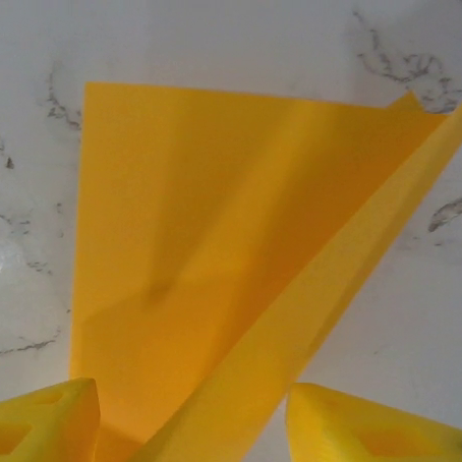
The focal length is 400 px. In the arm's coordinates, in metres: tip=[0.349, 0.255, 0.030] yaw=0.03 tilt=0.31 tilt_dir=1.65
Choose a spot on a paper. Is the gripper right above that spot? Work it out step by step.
Paper: pixel (203, 235)
Where the gripper would land: (195, 374)
Error right in the picture ≈ 0.002 m
Error up in the picture ≈ 0.038 m
Picture right, in the arm's axes = (cos(yaw), sin(yaw)) = (cos(0.03), sin(0.03)) = (1.000, 0.030)
Picture up, in the arm's axes = (-sin(yaw), cos(yaw)) = (-0.030, 1.000)
Move = error right × picture right + error up × picture up = 0.002 × (1.000, 0.030) + 0.038 × (-0.030, 1.000) = (0.001, 0.038) m
New position = tip + move = (0.349, 0.255) + (0.001, 0.038) = (0.350, 0.293) m
Length of the move = √(0.001² + 0.038²) = 0.038 m
Lined up (within 0.02 m)? 0.038 ≥ 0.02, so no
